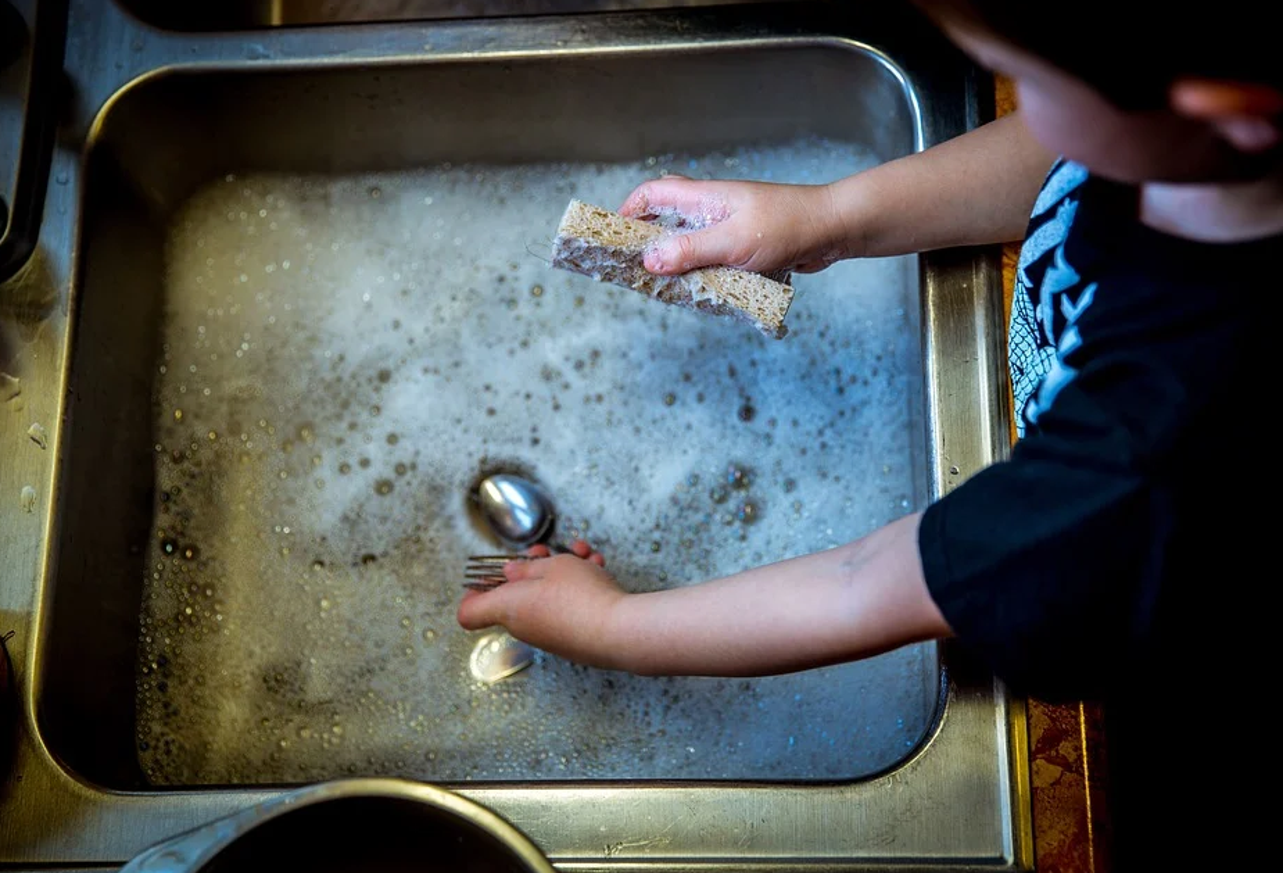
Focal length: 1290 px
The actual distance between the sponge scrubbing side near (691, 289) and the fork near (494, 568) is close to 17.1 centimeters.
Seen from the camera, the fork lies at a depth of 63.1 centimeters.
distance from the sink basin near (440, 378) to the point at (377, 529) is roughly 8.4 centimeters
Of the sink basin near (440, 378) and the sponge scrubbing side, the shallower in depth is the sponge scrubbing side.
